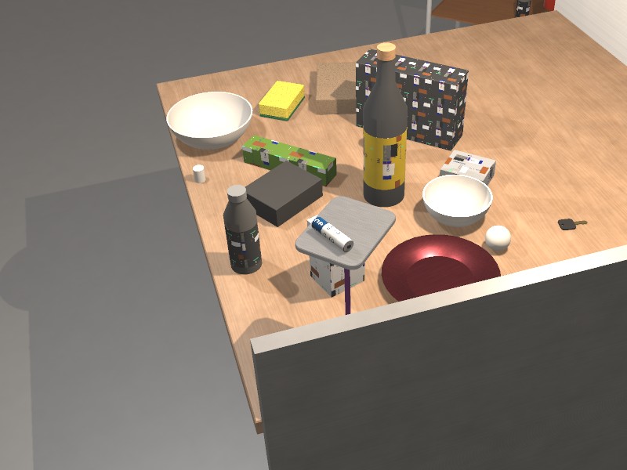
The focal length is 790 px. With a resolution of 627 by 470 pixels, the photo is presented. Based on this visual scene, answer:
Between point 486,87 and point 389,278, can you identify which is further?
point 486,87

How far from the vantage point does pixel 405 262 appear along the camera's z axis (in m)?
1.320

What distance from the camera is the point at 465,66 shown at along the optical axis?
182.3cm

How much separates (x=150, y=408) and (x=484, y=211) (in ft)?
3.579

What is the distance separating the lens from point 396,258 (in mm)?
1321

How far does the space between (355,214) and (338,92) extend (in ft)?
2.153

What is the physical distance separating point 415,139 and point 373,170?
23.4 cm

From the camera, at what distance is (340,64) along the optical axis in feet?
5.835

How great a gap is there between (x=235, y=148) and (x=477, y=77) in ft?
1.912

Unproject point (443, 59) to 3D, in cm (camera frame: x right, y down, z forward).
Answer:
(30.2, -40.8, 184.9)

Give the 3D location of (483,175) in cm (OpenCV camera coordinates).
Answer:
(31.0, -10.9, 144.7)

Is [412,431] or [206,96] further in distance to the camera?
[206,96]

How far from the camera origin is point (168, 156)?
288.1 centimetres

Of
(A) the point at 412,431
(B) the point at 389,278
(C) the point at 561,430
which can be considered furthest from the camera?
(B) the point at 389,278

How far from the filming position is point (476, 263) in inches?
51.51

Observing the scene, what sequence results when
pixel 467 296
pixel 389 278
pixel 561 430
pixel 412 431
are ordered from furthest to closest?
pixel 389 278 > pixel 561 430 > pixel 412 431 > pixel 467 296

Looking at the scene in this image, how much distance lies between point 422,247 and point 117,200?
160.5 centimetres

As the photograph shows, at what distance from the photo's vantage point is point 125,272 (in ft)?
7.941

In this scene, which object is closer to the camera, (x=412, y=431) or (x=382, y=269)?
(x=412, y=431)

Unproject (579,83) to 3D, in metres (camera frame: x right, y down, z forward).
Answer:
(0.585, -0.333, 1.743)

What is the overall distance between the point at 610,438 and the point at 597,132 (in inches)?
29.34

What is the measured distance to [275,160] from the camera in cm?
152.4

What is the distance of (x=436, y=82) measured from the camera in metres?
1.491
